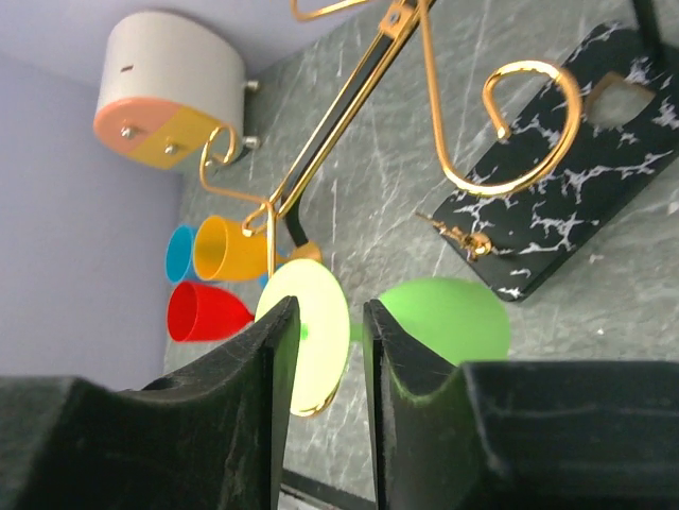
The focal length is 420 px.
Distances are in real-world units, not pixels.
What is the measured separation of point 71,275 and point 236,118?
0.46 meters

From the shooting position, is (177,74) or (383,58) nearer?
(383,58)

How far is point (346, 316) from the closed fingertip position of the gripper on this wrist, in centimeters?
4.4

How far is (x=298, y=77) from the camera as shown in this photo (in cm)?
74.5

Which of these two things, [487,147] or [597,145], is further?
[487,147]

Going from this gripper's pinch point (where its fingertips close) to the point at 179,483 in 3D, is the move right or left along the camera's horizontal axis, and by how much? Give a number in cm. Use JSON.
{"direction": "left", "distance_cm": 1.9}

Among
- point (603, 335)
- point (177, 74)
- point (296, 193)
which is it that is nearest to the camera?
point (296, 193)

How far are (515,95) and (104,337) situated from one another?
0.87m

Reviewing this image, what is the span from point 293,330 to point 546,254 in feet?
1.10

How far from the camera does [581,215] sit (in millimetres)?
383

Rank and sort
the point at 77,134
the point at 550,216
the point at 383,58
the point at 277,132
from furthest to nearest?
the point at 77,134 > the point at 277,132 > the point at 550,216 > the point at 383,58

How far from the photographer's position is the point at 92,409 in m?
0.04

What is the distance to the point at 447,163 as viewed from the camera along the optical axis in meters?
0.18

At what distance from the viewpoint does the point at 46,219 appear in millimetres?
805

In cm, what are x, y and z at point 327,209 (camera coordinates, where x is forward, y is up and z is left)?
(64.1, 6.5, 3.1)

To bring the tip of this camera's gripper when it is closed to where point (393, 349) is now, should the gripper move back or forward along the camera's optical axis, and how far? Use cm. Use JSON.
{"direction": "back", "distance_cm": 5.8}

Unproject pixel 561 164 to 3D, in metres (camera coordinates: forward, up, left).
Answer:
(0.402, 0.085, -0.208)

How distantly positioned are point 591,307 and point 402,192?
26.1cm

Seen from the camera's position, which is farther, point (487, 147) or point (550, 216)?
point (487, 147)

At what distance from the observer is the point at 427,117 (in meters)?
0.54

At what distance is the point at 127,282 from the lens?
0.90 metres

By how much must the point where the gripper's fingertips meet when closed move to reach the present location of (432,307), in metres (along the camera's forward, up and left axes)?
(0.127, -0.020, -0.059)

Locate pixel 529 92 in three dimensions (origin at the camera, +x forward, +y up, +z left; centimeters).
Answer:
(45.5, 17.5, -20.1)

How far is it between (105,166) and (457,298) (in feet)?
2.89

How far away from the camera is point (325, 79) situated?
0.69m

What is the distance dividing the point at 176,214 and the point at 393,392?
3.382 feet

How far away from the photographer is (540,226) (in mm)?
406
